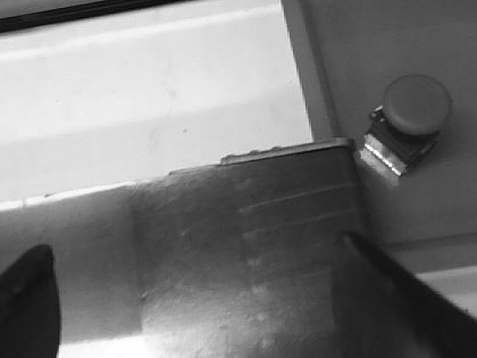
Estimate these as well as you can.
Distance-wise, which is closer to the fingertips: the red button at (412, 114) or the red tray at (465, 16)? Closest is the red button.
